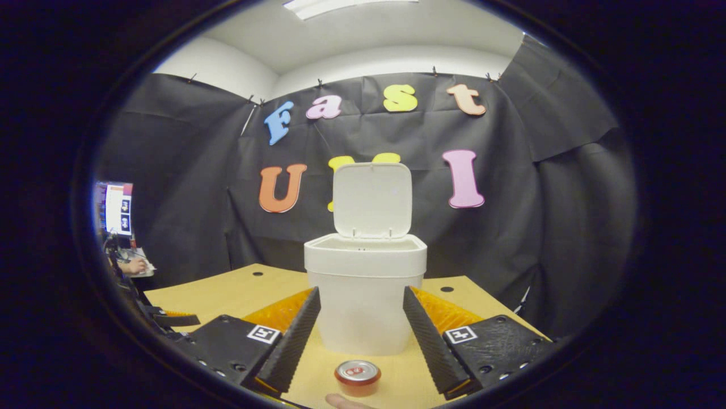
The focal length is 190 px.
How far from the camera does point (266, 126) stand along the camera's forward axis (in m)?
1.006

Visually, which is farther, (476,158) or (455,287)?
(476,158)

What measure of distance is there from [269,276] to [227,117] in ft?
4.049

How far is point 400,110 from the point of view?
2.711ft

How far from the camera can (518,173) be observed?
25.11 inches

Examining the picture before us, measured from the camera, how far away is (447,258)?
74.8cm

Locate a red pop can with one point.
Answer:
[357,378]

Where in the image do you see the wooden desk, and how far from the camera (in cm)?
(227, 292), 48.0 cm

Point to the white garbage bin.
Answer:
(366, 295)

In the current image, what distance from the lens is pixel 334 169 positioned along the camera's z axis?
884 millimetres

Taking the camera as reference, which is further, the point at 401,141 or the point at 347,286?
the point at 401,141

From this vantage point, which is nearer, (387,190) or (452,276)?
(387,190)

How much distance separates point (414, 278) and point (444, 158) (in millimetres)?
699

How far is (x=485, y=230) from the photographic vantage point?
697 mm

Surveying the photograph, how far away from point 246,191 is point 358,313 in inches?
41.99

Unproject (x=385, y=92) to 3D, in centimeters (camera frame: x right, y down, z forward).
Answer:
(11.6, -78.3, 84.7)

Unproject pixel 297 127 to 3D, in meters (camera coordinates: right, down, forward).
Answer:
(-0.420, -0.577, 0.953)

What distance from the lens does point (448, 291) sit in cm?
61.2

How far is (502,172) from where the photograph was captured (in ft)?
2.196

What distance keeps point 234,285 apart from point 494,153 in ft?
4.509
